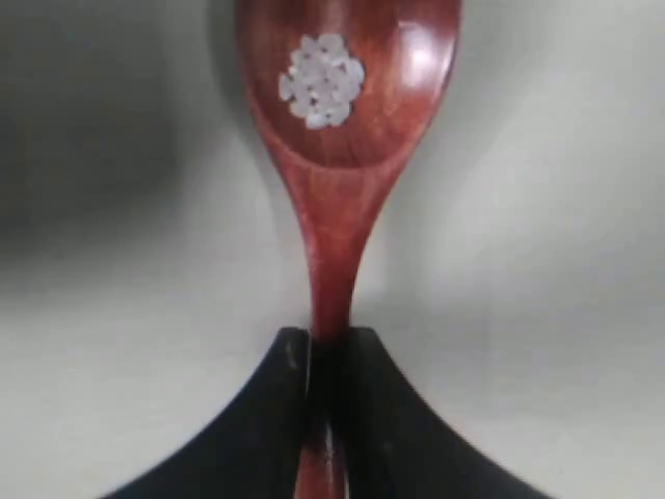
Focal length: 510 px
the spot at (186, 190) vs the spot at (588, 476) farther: the spot at (588, 476)
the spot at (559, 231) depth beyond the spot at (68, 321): 3 cm
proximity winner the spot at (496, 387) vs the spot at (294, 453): the spot at (294, 453)
